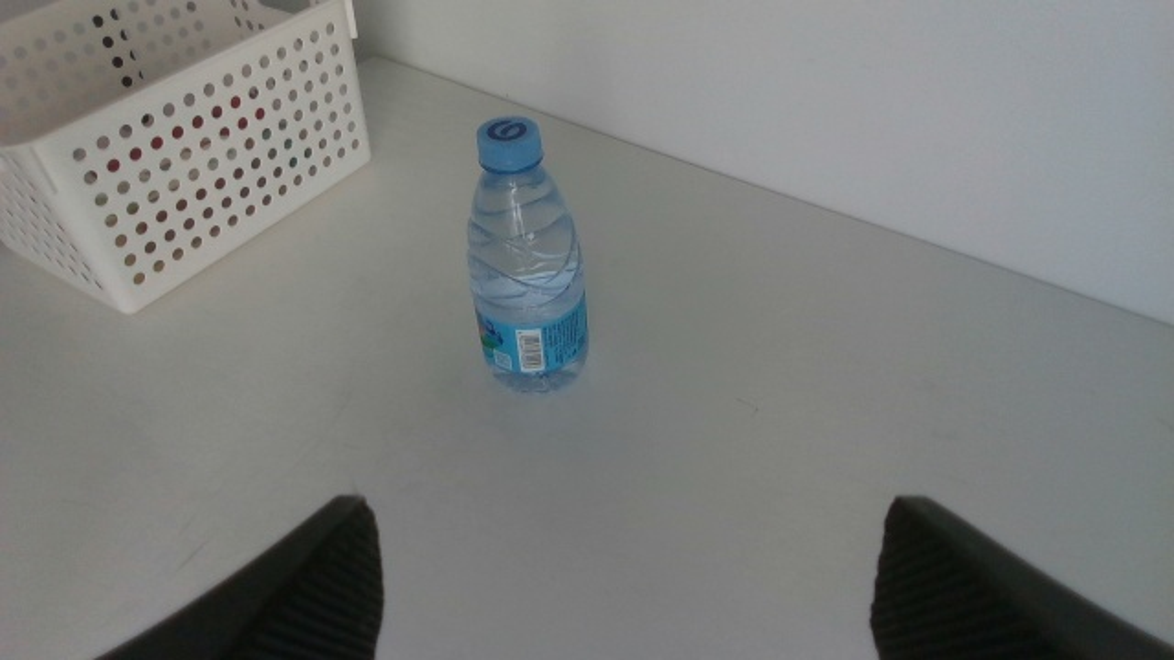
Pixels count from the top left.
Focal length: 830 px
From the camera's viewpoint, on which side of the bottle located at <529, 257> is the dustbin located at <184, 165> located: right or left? Left.
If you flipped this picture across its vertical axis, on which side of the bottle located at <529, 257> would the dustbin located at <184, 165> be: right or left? Right.
